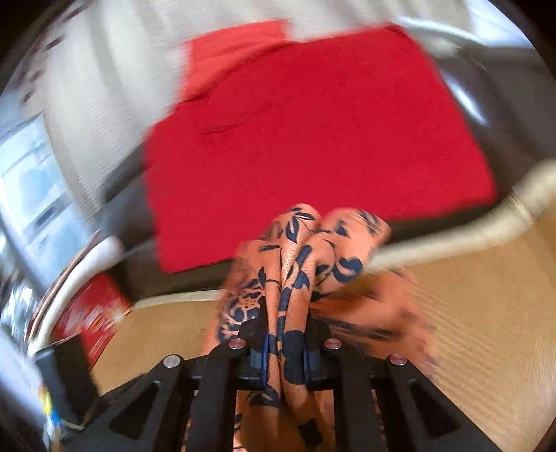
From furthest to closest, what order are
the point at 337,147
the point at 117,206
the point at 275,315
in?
the point at 117,206, the point at 337,147, the point at 275,315

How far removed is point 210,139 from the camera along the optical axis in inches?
19.05

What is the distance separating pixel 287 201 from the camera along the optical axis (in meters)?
0.468

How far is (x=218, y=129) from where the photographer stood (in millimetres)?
474

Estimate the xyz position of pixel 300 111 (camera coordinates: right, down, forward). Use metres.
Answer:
(0.045, -0.305, 0.432)

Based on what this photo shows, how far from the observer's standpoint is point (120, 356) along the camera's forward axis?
0.401 meters

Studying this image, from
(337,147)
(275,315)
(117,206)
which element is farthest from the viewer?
(117,206)

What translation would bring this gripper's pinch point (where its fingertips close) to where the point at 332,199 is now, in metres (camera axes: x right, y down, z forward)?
(0.108, -0.128, 0.317)

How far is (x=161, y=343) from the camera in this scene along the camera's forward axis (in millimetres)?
399

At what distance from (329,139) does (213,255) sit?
1.310ft

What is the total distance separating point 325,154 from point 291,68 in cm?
25.9

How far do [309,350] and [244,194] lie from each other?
1.484 ft

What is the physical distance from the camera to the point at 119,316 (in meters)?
0.542

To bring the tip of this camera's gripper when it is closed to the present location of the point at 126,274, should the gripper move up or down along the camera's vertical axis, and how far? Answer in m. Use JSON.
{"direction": "down", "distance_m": 0.085}

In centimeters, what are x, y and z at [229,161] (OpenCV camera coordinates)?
(-12.7, -19.5, 48.3)

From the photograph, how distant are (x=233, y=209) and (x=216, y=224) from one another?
6.1 cm

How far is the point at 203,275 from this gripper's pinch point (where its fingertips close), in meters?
0.479

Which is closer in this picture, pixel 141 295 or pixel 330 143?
pixel 330 143

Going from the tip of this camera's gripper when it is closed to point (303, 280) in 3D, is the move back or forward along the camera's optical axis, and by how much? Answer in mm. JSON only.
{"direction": "back", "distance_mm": 27}

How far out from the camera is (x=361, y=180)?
1.401 ft

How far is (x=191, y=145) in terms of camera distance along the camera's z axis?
498 millimetres

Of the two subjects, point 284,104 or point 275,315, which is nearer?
point 275,315

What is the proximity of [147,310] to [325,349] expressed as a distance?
65.1 cm

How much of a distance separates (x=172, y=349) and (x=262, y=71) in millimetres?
698

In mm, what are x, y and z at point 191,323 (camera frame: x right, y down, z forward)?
(-200, 183, 421)

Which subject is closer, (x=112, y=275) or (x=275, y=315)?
(x=275, y=315)

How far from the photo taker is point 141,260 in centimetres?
61.0
